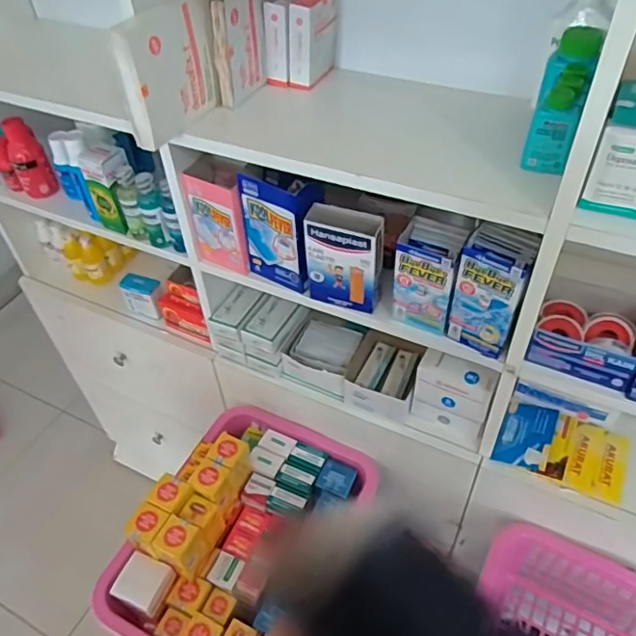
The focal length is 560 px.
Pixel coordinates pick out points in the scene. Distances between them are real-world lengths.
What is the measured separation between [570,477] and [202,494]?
54.5 cm

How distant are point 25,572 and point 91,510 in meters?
0.204

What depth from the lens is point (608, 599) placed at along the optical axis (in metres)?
0.840

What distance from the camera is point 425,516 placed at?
0.988 meters

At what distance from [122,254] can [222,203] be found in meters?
0.468

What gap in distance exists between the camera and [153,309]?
108.5cm

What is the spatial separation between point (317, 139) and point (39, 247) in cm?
66.4

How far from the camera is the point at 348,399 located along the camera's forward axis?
89.9cm

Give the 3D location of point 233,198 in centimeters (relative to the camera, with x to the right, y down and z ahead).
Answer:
(-11.3, -16.0, 74.9)

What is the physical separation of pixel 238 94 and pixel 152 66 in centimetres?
14.0

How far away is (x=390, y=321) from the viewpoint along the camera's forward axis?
774 millimetres

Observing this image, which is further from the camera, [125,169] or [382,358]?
[382,358]

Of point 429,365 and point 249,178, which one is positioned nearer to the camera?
point 249,178

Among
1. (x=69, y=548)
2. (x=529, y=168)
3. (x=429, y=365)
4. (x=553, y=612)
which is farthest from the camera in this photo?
(x=69, y=548)

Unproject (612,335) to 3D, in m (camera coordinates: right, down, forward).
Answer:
(0.350, 0.021, 0.663)

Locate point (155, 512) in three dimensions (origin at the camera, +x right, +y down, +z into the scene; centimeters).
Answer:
(-24.2, 28.9, 83.0)

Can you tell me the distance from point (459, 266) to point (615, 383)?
23.1cm

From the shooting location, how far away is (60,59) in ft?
3.222

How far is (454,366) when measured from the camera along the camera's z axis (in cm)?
81.5

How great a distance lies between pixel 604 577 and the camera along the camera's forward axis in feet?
2.720

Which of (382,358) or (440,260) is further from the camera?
(382,358)

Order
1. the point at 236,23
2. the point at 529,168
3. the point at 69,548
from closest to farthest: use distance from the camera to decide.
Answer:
the point at 529,168 → the point at 236,23 → the point at 69,548

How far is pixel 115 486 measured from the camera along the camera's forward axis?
1.530 m
